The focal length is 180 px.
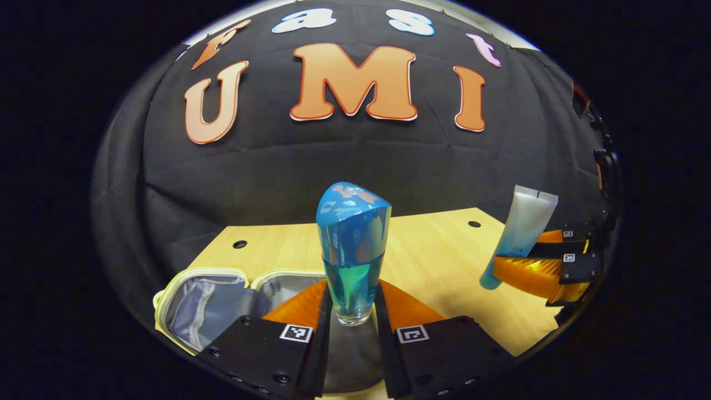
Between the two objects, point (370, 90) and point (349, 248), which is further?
point (370, 90)

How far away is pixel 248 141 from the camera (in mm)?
469

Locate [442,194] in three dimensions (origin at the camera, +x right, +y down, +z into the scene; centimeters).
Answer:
(36.3, -4.1, 66.9)

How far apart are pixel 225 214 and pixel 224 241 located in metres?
0.137

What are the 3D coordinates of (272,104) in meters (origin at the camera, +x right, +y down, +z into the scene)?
(-0.247, -0.338, 0.417)

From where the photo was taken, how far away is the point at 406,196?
0.650m

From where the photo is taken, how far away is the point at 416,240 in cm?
55.2

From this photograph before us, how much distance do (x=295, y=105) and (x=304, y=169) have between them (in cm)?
23.6

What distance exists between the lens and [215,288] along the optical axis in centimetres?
28.4

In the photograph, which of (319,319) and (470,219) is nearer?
(319,319)

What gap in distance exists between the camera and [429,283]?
370 millimetres

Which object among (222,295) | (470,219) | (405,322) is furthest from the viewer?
(470,219)

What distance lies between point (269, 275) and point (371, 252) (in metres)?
0.336

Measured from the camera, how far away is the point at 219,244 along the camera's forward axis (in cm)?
52.9

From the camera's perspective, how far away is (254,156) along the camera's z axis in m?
0.502

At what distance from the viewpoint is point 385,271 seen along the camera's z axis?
1.406 ft

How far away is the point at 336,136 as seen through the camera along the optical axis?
506 mm

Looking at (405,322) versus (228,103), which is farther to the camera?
(228,103)

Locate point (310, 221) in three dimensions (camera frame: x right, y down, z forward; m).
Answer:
(-0.173, 0.083, 0.687)

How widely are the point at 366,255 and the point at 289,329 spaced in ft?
0.196

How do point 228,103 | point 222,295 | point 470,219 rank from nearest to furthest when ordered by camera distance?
point 222,295
point 228,103
point 470,219

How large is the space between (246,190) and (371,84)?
585 mm

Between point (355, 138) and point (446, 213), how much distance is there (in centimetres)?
53.6
